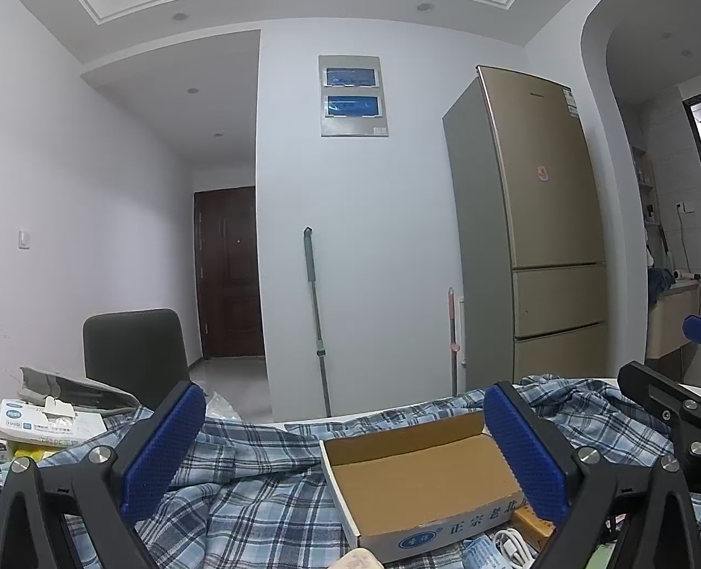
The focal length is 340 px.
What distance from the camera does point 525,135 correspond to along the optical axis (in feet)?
3.528

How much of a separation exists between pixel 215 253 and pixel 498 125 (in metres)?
3.722

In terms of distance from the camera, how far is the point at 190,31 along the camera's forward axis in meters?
1.403

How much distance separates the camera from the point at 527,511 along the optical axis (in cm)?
21.5

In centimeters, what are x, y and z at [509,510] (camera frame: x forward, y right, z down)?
(22.3, 14.3, 20.1)

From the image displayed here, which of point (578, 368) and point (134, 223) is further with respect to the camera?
point (134, 223)

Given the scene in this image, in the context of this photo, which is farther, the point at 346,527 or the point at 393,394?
the point at 393,394

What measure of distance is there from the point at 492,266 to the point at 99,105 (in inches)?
106.62

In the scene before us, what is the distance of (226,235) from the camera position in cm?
401.2

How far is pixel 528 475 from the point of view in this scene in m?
0.073

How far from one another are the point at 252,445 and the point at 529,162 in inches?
49.61

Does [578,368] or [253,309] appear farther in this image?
[253,309]

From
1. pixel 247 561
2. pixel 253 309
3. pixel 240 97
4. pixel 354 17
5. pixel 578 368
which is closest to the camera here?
pixel 247 561

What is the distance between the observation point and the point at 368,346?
1519mm

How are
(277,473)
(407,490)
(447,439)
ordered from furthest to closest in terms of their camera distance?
1. (447,439)
2. (277,473)
3. (407,490)

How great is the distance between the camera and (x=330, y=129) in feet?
4.936

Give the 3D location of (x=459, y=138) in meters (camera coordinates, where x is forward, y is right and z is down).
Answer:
(1.400, 0.509, -0.682)

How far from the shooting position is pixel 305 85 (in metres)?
1.488

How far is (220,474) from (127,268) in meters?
2.627

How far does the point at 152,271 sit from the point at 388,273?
239.4 centimetres

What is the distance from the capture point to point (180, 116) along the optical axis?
240.7cm

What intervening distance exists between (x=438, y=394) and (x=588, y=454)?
5.311 ft

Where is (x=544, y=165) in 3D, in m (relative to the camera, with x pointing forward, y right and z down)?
(1.084, 0.755, -0.462)
